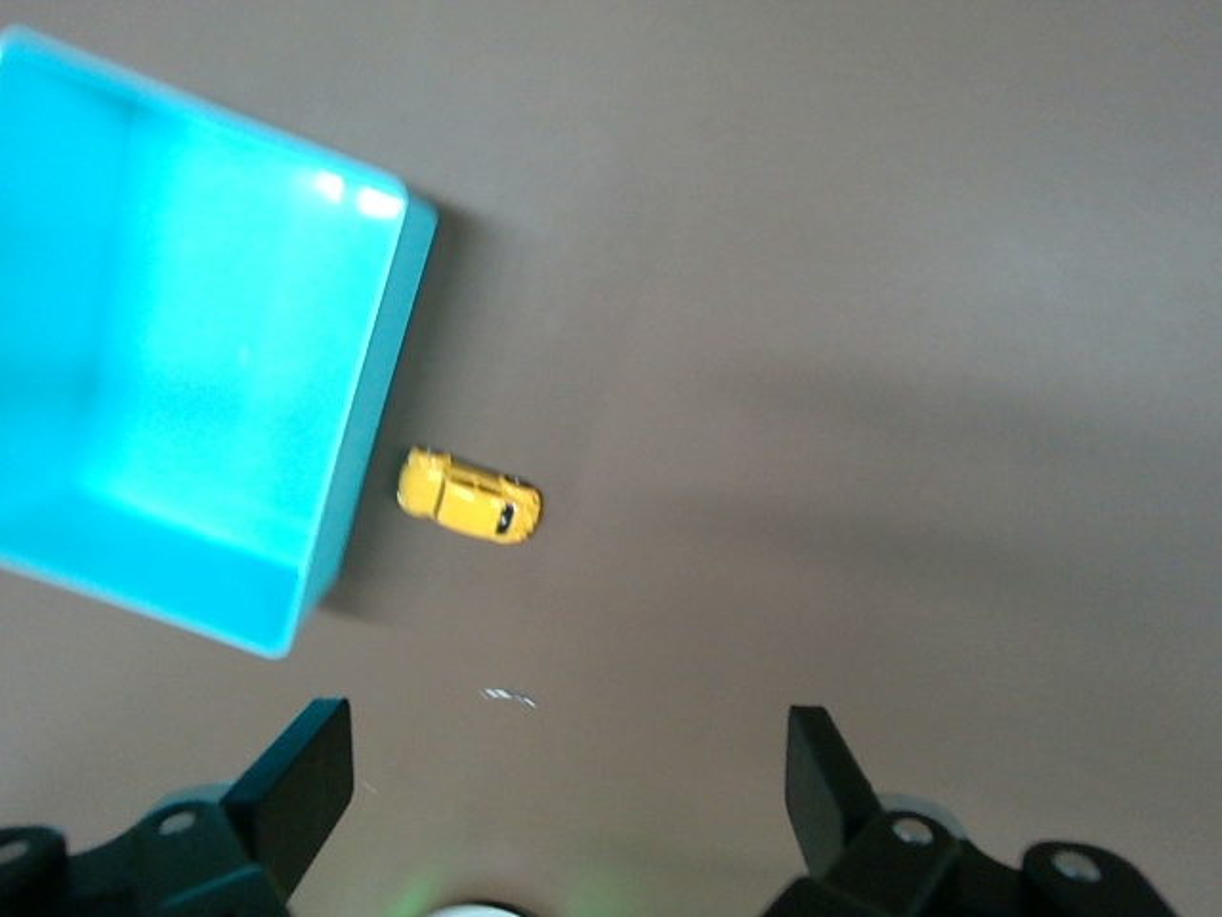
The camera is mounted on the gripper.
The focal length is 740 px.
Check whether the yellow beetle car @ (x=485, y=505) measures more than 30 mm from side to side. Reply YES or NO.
YES.

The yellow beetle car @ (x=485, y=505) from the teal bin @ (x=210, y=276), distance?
They're about 260 mm apart.

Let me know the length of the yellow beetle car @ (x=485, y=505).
Approximately 106 mm.

